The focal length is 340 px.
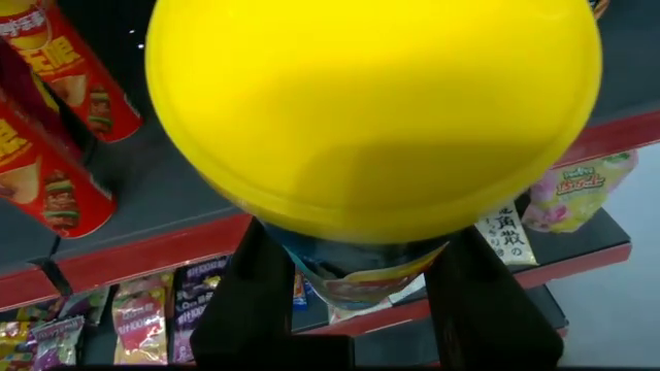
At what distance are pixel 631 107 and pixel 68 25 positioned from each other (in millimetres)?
613

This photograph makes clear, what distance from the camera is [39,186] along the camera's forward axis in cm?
29.1

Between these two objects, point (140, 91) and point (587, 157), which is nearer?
point (587, 157)

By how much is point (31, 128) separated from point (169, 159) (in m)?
0.147

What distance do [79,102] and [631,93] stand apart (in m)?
0.639

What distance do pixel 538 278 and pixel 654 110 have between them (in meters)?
0.456

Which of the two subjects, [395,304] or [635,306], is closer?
[395,304]

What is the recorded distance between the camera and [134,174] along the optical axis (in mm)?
405

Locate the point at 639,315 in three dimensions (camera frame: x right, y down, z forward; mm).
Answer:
(1002, 397, 1080)

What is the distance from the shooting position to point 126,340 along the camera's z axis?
2.274 ft

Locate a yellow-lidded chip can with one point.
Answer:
(371, 113)

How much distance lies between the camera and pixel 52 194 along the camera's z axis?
302 millimetres

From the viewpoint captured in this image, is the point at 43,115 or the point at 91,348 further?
the point at 91,348

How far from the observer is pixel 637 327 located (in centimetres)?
106.0

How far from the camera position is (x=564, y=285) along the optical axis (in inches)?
44.72

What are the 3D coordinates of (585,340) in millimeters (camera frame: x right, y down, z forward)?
(799, 462, 1042)

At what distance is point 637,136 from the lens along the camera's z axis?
354mm

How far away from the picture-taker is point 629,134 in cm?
35.3
